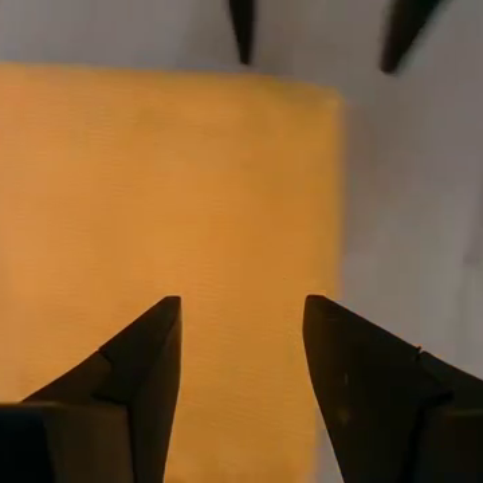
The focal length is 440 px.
Q: Sighting down the gripper, is the orange cloth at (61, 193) within 30 millimetres of that line? Yes or no?
A: No
Q: how much further does the gripper need to advance to be level with the orange cloth
(in mm) Just the number.
A: 76
